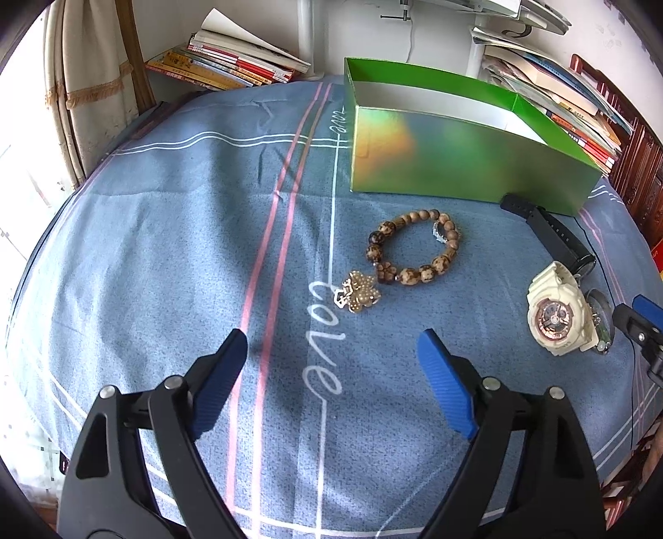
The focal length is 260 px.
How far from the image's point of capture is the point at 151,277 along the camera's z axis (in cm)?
15.0

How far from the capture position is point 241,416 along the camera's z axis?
4.06 inches

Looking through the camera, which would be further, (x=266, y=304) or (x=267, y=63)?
(x=267, y=63)

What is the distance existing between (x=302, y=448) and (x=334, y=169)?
0.206 m

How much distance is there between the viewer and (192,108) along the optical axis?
33.6 centimetres

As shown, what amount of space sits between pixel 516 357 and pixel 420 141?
15.3cm

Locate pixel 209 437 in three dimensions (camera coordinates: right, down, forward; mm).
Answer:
(-61, 87, 95)

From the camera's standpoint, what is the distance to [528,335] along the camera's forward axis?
0.125 meters

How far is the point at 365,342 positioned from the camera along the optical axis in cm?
12.9

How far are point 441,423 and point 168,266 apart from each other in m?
0.196

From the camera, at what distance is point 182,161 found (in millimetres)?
233

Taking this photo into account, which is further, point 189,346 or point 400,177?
point 400,177

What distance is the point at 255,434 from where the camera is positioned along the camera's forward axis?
9.8cm

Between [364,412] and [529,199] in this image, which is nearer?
[364,412]

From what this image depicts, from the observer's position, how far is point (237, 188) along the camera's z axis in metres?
0.199

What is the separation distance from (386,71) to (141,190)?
327mm

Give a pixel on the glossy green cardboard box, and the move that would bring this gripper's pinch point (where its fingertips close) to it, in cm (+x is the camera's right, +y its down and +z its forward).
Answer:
[456, 166], offset (9.4, -10.7, 3.4)

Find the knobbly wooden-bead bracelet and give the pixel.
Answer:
(414, 249)

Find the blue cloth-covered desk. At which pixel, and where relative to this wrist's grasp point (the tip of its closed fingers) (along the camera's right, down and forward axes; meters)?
(166, 249), offset (-0.125, -0.045, 0.034)

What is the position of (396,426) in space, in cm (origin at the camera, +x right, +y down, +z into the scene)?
(3.2, 7.8, 10.1)
